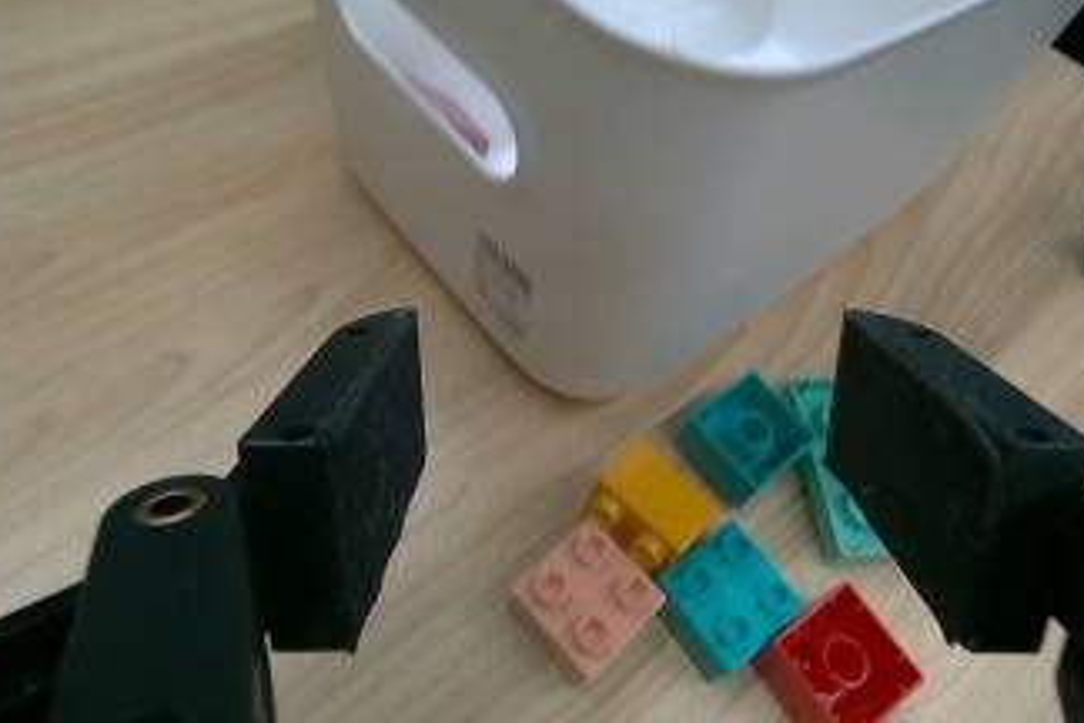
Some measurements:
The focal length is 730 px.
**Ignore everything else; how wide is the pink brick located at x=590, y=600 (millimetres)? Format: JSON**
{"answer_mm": 32}

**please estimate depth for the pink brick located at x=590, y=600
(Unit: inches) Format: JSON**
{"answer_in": 7.9}

